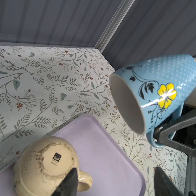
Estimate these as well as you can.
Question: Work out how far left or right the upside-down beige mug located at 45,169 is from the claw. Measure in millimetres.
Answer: 99 millimetres left

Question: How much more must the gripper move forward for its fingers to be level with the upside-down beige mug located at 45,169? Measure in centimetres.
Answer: Approximately 7.1 centimetres

